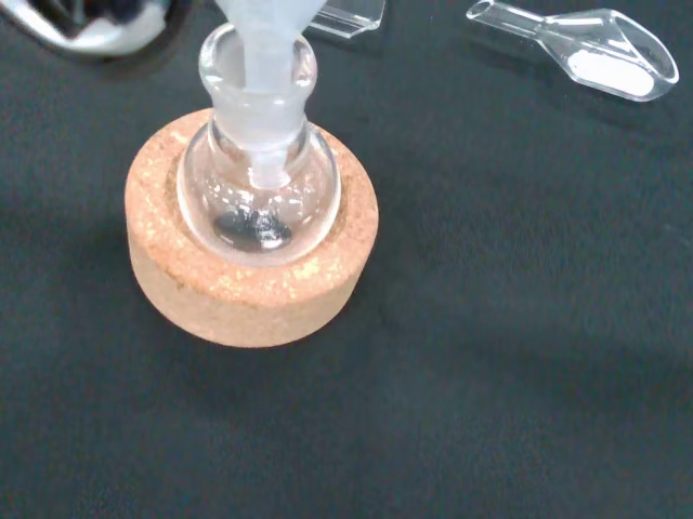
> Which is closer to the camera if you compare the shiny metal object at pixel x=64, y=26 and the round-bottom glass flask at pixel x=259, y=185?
the round-bottom glass flask
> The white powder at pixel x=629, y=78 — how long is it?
1.7 in
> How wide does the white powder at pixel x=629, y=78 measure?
0.6 in
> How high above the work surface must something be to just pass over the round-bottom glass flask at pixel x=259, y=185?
3.5 in
